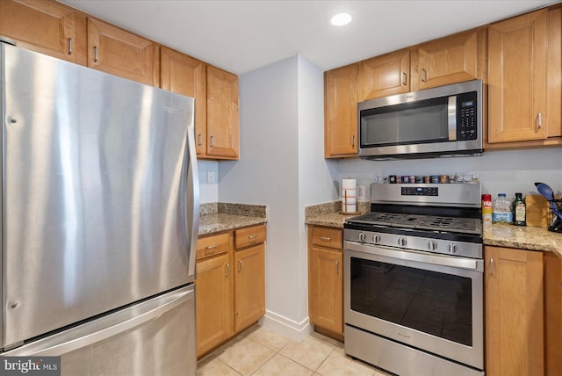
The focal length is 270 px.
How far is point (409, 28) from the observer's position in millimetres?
1760

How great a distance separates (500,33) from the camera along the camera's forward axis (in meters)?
1.69

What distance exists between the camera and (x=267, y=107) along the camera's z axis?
2291mm

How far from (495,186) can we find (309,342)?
1.81 meters

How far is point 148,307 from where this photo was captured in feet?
4.26

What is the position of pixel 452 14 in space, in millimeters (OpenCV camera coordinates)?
(1031, -1042, 1621)

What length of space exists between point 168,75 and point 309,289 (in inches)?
77.8

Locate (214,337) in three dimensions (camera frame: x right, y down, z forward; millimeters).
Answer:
(-462, 1042, 1879)

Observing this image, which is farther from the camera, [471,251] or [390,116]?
[390,116]

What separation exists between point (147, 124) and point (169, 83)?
2.88 feet

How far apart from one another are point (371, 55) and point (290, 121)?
83 cm

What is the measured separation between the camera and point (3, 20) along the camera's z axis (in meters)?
1.29

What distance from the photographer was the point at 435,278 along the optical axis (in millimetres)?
1596

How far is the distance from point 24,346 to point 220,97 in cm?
197

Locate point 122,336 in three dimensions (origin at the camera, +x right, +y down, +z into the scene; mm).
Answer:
(-700, 654, 1192)

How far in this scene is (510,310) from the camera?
142 cm

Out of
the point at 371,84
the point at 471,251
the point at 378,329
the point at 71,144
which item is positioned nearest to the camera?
the point at 71,144

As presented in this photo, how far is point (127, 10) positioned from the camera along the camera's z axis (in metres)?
1.56

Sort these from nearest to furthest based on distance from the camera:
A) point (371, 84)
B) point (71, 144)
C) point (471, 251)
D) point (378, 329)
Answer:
1. point (71, 144)
2. point (471, 251)
3. point (378, 329)
4. point (371, 84)

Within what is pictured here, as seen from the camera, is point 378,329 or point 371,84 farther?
point 371,84

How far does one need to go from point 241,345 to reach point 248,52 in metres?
2.25

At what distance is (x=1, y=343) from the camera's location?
3.01 feet

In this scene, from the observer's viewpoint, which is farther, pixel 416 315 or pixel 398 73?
pixel 398 73
